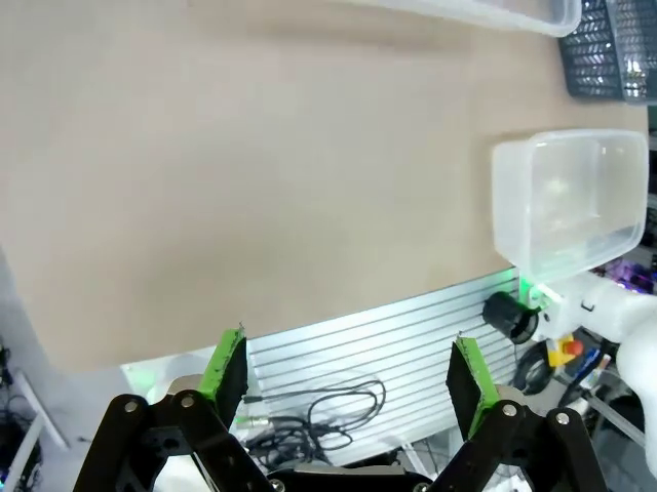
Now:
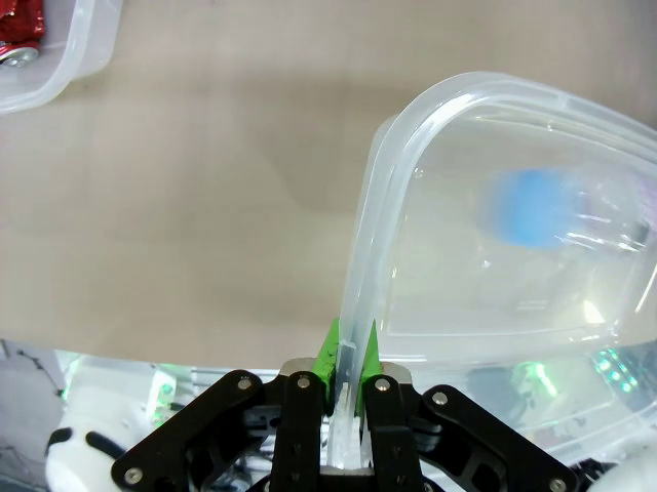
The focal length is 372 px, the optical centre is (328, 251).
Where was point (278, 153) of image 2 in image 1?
[278, 158]
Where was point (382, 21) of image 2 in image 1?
[317, 55]
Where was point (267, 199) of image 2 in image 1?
[279, 190]
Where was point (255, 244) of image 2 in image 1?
[279, 224]
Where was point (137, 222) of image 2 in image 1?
[194, 232]
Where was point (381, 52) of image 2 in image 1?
[323, 75]
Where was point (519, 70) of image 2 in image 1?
[417, 54]
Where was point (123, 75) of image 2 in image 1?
[161, 134]
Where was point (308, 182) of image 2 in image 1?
[303, 172]
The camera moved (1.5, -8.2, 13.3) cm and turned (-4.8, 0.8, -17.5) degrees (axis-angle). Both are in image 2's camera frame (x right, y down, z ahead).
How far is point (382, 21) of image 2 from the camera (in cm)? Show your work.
Same point in image 1: (317, 55)
Lens distortion: too large to triangulate
Estimated depth ≈ 24.8 cm
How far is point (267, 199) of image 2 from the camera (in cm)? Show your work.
Same point in image 1: (279, 190)
Lens distortion: small
With the camera's turn undone = (279, 190) rotated by (4.8, -0.8, 17.5) degrees = (299, 145)
Shift in y = 145 - 199 = -54 px
Pixels from centre = 145 - 251 = -106 px
Depth = (focal length * move down - pixels from centre * move ahead) / shift = (372 * (-8.2) - (-106) * 13.3) / (-54) = (-3050.4 - (-1409.8)) / (-54) = -1640.6 / (-54) = 30.4 cm
